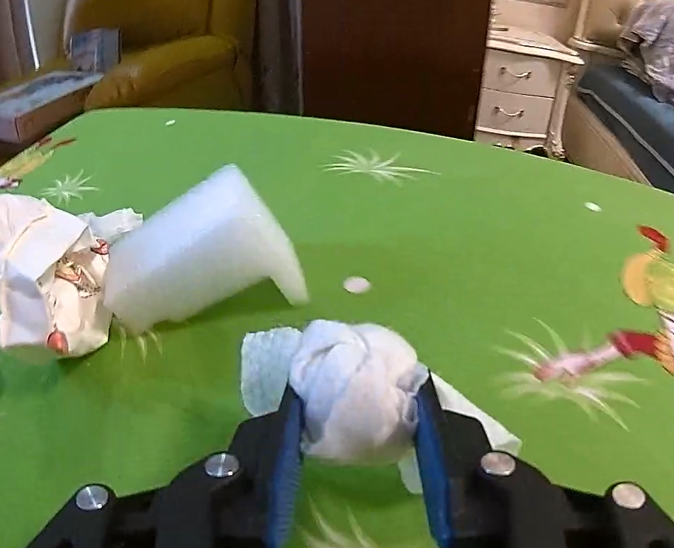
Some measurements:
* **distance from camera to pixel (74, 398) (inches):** 6.7
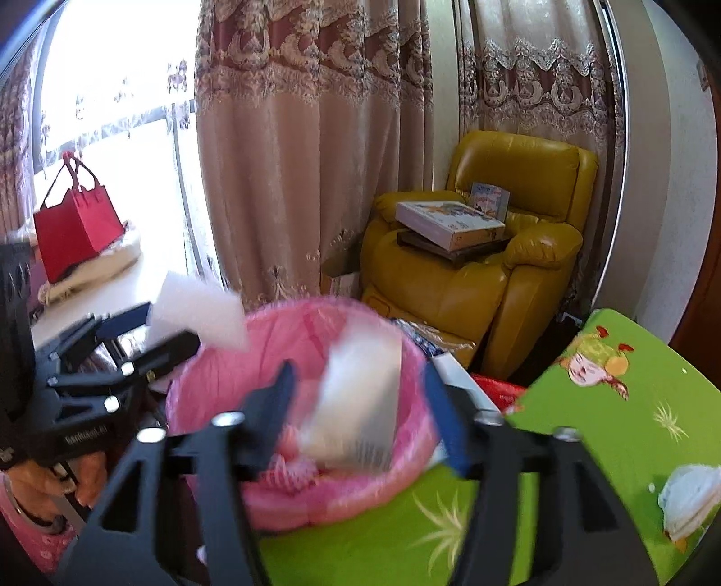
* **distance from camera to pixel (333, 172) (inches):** 45.7
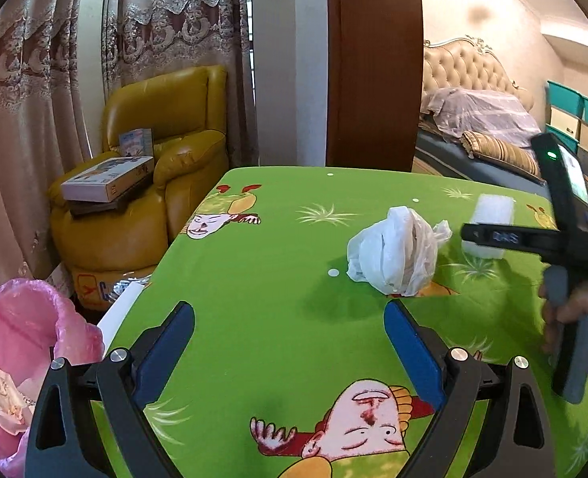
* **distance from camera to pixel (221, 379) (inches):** 5.6
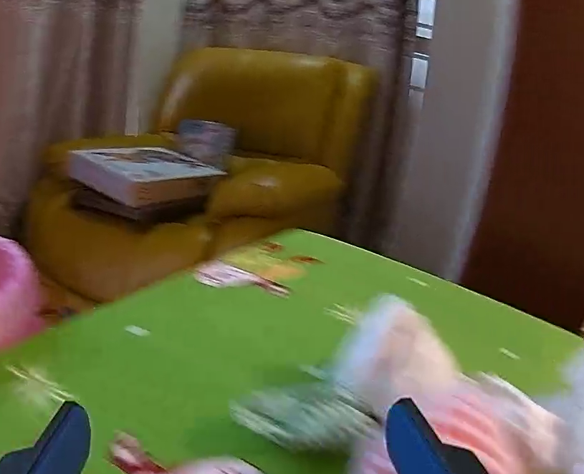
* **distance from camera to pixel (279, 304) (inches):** 16.2
